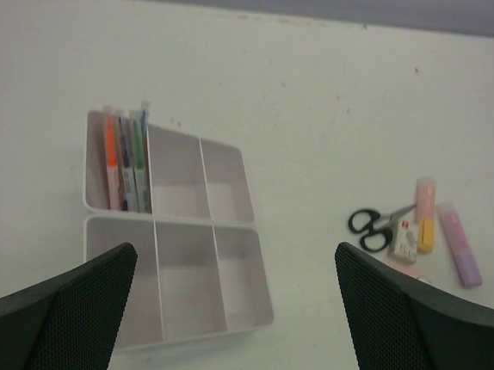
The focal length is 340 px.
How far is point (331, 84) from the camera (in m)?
0.538
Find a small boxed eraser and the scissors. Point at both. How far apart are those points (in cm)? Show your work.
Small boxed eraser: at (404, 245), depth: about 42.0 cm
Scissors: at (385, 230), depth: about 43.8 cm
Offset across the image: about 2.5 cm
Depth offset = 43.8 - 42.0 = 1.8 cm
Total distance = sqrt(offset across the image^2 + depth offset^2) = sqrt(2.5^2 + 1.8^2) = 3.1 cm
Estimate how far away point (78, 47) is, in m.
0.466
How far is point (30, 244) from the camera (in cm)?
34.8
